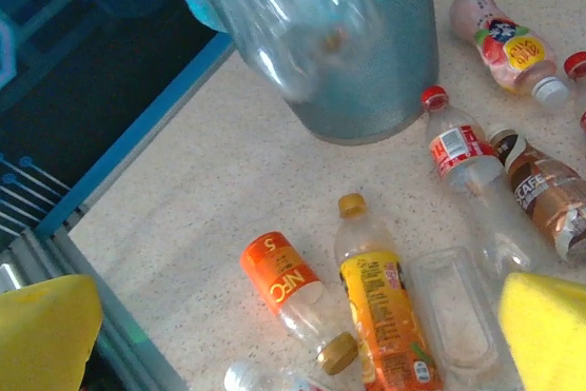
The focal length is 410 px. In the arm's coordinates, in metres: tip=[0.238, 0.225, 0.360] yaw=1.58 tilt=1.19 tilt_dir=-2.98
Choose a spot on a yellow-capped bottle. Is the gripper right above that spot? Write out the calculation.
Yellow-capped bottle: at (397, 362)
Going straight down, the gripper lands: below the picture
Error right in the picture ≈ -0.025 m
Error up in the picture ≈ 0.046 m
Picture right, in the arm's axes = (cos(yaw), sin(yaw)) = (cos(1.58), sin(1.58)) = (-0.009, 1.000)
Picture up, in the arm's axes = (-sin(yaw), cos(yaw)) = (-1.000, -0.009)
Move = error right · picture right + error up · picture up = -0.025 · (-0.009, 1.000) + 0.046 · (-1.000, -0.009) = (-0.046, -0.025) m
New position = tip + move = (0.238, 0.225) + (-0.046, -0.025) = (0.192, 0.200) m
Length of the move = √((-0.046)² + (-0.025)²) = 0.052 m
Lined up (within 0.02 m)? 0.052 ≥ 0.02, so no
